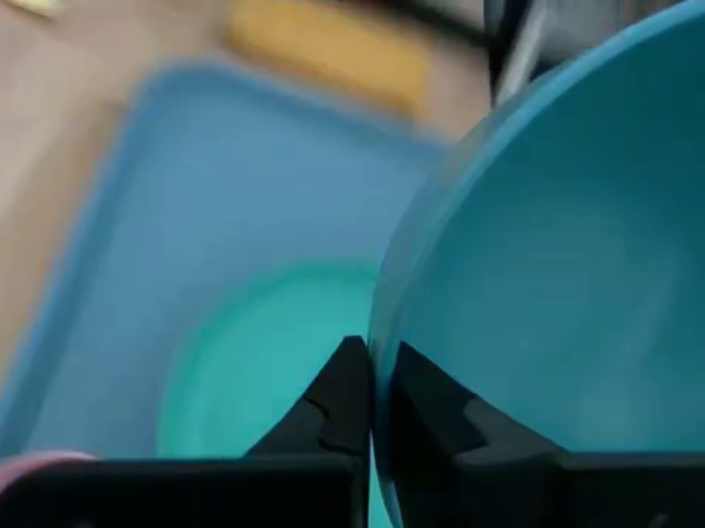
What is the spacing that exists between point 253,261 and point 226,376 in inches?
3.96

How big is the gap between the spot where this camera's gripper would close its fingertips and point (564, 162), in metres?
0.07

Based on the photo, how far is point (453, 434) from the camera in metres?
0.06

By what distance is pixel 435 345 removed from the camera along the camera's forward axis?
0.406ft

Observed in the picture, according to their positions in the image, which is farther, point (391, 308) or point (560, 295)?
point (560, 295)

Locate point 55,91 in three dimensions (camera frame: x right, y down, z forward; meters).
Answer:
(-0.253, -0.147, 0.387)

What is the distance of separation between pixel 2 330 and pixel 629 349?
1.114 ft

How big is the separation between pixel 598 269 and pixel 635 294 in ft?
0.06

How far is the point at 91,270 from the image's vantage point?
0.33 m

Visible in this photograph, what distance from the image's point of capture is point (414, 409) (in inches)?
2.84

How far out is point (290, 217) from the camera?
42.0 centimetres

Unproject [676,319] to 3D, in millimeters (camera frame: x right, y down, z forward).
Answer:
(100, 17, 152)

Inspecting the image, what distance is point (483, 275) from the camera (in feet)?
0.41

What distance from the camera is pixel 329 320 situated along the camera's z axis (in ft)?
1.25

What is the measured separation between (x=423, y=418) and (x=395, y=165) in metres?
0.45

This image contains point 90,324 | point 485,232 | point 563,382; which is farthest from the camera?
point 90,324

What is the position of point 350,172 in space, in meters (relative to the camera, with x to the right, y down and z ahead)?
(-0.003, -0.091, 0.475)

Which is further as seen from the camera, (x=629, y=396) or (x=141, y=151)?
(x=141, y=151)

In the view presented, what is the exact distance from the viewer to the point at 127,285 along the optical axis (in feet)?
1.10

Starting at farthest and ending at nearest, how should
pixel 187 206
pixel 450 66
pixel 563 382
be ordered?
pixel 450 66 > pixel 187 206 > pixel 563 382

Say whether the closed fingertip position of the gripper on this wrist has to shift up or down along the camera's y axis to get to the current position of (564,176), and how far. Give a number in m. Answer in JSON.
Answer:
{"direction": "up", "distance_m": 0.043}

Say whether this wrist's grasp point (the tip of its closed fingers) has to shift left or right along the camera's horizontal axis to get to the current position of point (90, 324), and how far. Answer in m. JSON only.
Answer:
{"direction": "left", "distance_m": 0.183}

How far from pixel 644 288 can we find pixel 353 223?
12.32 inches

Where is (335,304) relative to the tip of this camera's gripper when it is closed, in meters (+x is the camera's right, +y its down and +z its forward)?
(-0.017, 0.013, 0.277)

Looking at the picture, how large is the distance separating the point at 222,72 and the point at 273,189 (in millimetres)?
125

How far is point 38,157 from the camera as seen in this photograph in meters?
0.35

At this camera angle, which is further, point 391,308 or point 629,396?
point 629,396
